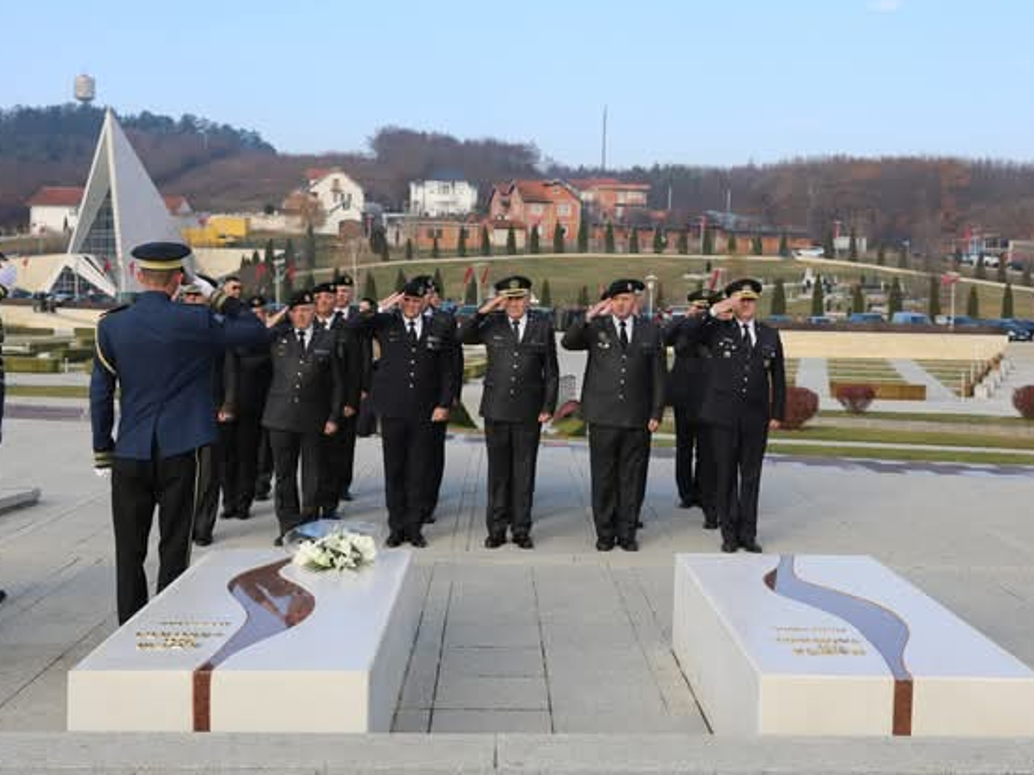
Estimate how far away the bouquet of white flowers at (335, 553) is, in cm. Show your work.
Endpoints: (293, 553), (377, 550)
Actual span ≈ 33.5 cm
Apparent span = √((377 − 293)² + (553 − 550)²) = 84 px
Focal length ≈ 1270 px
Distance from the camera = focal length × actual span ÷ apparent span = 1270 × 33.5 ÷ 84 = 506.5 cm
